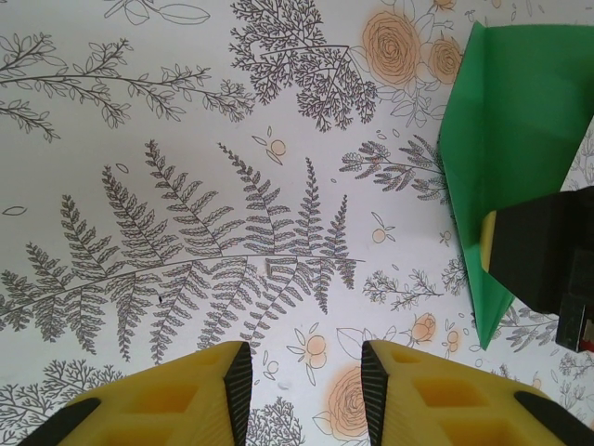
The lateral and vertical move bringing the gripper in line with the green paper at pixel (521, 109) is 13 cm to the right and 4 cm up.
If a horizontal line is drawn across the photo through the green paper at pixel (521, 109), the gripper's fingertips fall below it.
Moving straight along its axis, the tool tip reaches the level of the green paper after 15 cm.
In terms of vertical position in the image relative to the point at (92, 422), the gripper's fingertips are further up.
